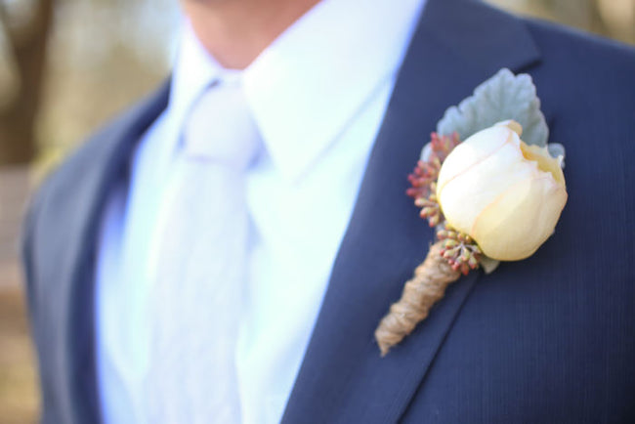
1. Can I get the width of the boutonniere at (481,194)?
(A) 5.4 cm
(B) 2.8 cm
(A) 5.4 cm
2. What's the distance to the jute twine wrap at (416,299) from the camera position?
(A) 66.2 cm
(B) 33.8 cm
(B) 33.8 cm
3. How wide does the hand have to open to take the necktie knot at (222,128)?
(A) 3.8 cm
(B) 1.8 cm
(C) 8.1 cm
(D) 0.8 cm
(A) 3.8 cm
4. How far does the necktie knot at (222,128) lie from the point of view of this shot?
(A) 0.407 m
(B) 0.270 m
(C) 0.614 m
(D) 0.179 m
(A) 0.407 m
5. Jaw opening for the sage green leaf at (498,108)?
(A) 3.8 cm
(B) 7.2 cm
(A) 3.8 cm
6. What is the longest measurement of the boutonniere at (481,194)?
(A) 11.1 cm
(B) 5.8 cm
(A) 11.1 cm
